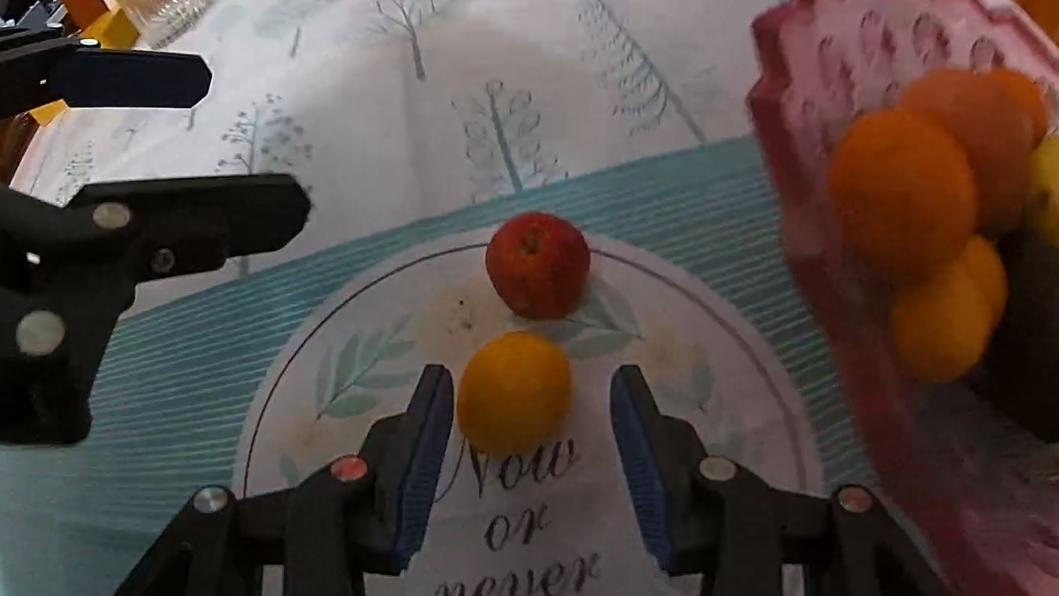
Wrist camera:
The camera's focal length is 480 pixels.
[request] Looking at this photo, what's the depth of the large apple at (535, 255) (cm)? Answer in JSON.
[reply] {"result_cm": 14.2}
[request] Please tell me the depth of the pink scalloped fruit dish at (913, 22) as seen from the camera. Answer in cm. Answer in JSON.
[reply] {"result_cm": 15.1}
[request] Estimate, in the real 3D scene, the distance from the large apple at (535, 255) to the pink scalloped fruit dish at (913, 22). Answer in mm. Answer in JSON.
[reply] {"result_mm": 209}
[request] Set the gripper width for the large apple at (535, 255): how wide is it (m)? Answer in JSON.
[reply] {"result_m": 0.032}
